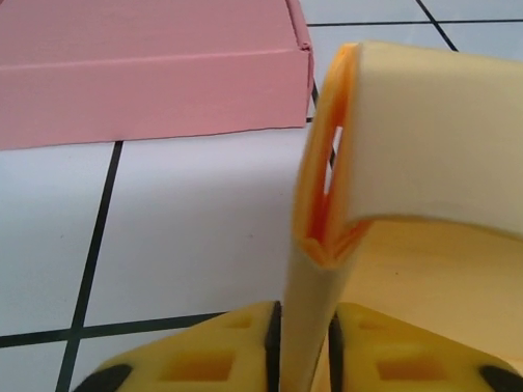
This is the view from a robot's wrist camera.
From the jaws, how far left or right is the pink cardboard box @ (91, 53) in millimeters? Roughly is fine.
Answer: left 89 millimetres
On the wrist camera, does the arm need to shift up or down to be pointed dead at the pink cardboard box @ (91, 53)?
Answer: up
